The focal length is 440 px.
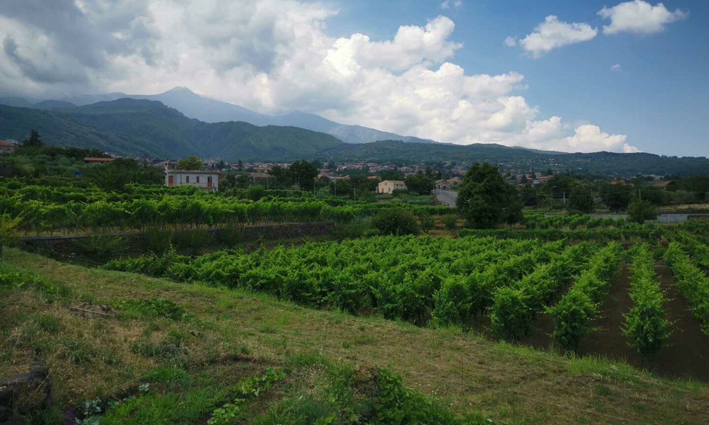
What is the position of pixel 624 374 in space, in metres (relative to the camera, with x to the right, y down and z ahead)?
(4.71, 2.84, 7.61)

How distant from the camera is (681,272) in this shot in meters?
16.8

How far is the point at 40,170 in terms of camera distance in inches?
1815

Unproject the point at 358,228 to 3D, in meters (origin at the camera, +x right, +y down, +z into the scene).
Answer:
(0.31, 1.36, 36.97)

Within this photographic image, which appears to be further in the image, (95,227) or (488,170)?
(488,170)

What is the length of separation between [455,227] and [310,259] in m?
27.7

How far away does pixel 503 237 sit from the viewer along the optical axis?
3681 centimetres

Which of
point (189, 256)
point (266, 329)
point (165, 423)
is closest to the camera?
point (165, 423)

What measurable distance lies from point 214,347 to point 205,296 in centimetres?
580

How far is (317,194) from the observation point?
65.4 m

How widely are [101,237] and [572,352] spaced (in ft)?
67.7

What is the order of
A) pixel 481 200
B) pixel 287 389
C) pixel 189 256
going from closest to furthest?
pixel 287 389 → pixel 189 256 → pixel 481 200

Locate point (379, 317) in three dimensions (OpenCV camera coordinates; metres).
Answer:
(0.74, 3.04, 12.65)

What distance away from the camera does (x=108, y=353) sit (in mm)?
5730

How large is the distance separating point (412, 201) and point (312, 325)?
195ft

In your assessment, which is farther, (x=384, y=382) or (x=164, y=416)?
(x=384, y=382)

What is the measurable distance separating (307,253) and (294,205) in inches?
575

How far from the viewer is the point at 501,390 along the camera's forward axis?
265 inches

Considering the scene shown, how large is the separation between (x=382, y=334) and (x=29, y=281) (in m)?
7.22

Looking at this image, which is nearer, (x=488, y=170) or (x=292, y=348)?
(x=292, y=348)

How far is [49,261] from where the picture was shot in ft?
51.0

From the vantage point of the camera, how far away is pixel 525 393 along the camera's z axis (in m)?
6.64

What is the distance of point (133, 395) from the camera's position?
16.4 feet
